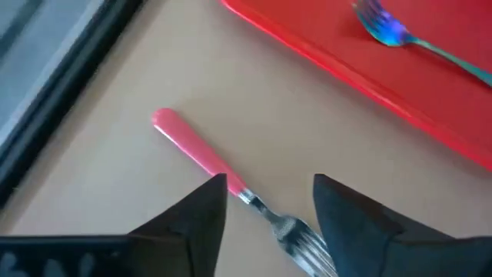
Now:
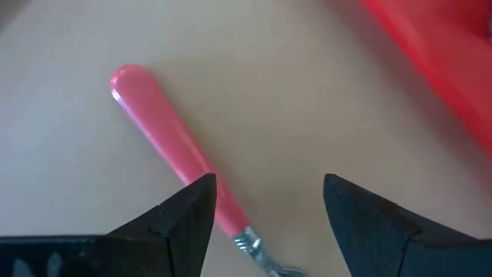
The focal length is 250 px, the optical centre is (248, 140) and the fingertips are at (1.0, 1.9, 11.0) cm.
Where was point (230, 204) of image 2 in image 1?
[236, 178]
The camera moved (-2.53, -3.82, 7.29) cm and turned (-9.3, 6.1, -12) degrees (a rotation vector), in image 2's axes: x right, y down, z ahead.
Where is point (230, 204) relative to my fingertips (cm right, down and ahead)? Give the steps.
Same point in image 1: (236, 178)
Lens distortion: small
Corrected for the turn = (236, 178) rotated by (9.3, -6.1, 12) degrees = (206, 131)
Shift in y = 131 - 204 = -73 px
Pixels from centre = 131 - 140 = -9 px
Depth = (focal length × move down - pixels from centre × move ahead) / shift = (250 × (-3.82) - (-9) × 7.29) / (-73) = (-955 - (-65.61)) / (-73) = -889.39 / (-73) = 12.2 cm
Right of the camera = (x - centre x) × depth / focal length = (230 - 248) × 12.2 / 250 = -0.9 cm
Down from the camera = (y - centre y) × depth / focal length = (204 - 140) × 12.2 / 250 = 3.1 cm
Offset = (right, down, depth) - fingertips = (-0.9, 3.1, 12.2) - (1.0, 1.9, 11.0) = (-1.9, 1.2, 1.2) cm
Between the fingers? maybe
